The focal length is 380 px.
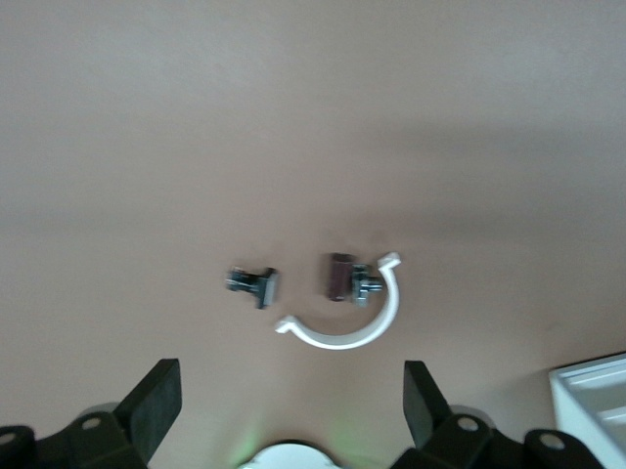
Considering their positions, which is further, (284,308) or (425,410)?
(284,308)

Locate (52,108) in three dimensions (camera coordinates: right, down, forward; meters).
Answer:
(-0.318, -0.157, 0.453)

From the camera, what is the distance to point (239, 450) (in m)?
0.656

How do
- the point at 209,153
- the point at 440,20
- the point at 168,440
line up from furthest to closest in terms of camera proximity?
the point at 168,440 → the point at 209,153 → the point at 440,20

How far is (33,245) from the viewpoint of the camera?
51.8 cm

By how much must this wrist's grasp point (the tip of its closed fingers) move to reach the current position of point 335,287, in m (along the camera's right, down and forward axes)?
(0.037, 0.004, 0.348)

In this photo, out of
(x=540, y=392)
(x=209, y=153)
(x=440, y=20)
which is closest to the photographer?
(x=440, y=20)

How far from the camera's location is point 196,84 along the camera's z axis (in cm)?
44.2

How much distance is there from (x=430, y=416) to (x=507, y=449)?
0.069 ft

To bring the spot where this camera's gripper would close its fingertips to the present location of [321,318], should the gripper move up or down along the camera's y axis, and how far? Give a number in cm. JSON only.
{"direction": "down", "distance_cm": 5.4}

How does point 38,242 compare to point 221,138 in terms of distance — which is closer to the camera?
point 221,138

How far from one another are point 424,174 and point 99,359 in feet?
1.827

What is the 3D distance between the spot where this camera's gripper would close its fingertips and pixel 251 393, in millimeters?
491

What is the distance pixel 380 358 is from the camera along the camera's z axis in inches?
22.90

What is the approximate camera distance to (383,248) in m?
0.515

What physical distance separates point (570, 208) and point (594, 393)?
0.290 m

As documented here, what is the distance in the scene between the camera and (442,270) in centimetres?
52.6

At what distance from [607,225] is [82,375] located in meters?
0.803

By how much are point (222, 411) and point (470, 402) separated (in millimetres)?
407

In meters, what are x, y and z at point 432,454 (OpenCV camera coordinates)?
(0.029, 0.053, 0.093)

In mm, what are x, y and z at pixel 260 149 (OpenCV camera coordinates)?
(-68, -110, 469)

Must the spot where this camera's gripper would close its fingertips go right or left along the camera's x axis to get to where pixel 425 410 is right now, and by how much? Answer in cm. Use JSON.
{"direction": "right", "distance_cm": 4.4}

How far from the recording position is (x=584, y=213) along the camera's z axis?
495 mm

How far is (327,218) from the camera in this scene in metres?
0.501

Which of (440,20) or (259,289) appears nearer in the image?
(440,20)

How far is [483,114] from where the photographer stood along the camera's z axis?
1.481 feet

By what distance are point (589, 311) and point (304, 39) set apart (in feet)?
1.779
